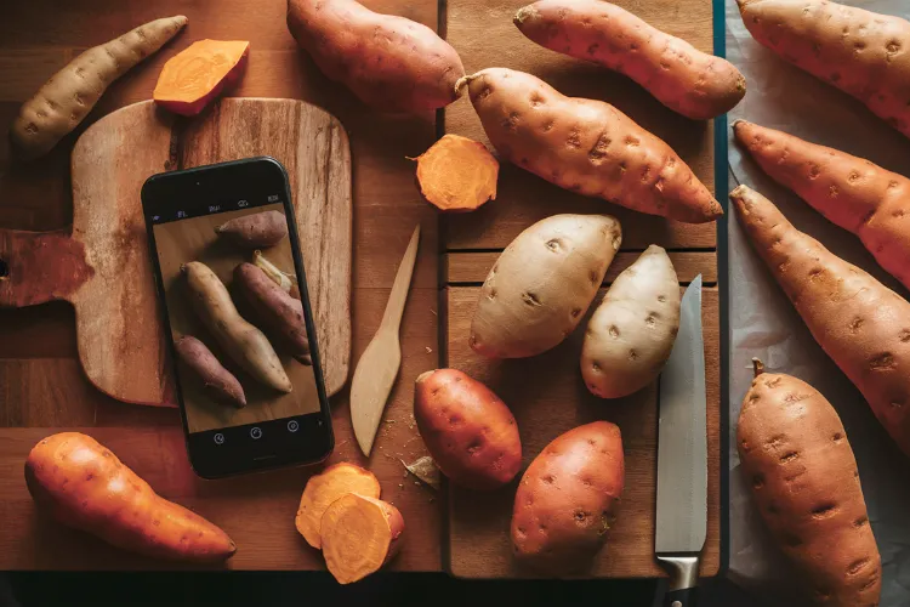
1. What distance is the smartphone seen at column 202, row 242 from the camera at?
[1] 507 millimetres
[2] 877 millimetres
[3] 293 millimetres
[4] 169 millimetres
1
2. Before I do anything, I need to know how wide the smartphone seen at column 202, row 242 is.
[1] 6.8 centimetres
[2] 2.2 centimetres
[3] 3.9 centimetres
1
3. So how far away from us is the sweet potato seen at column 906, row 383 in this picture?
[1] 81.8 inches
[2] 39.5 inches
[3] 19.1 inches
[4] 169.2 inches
3
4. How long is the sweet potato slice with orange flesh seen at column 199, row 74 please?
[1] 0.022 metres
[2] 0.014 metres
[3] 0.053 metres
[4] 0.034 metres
3
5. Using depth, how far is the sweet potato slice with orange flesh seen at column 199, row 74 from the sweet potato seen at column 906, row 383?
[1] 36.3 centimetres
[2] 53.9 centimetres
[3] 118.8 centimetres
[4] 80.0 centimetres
1
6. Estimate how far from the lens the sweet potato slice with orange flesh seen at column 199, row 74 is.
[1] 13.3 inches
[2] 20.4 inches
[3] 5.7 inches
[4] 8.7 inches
2
